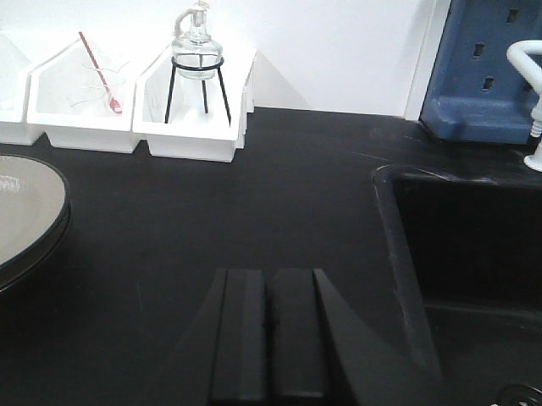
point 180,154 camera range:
0.650 m
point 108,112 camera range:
0.740 m
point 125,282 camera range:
0.449 m
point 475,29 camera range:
0.684 m
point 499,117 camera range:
0.711 m
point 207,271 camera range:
0.466 m
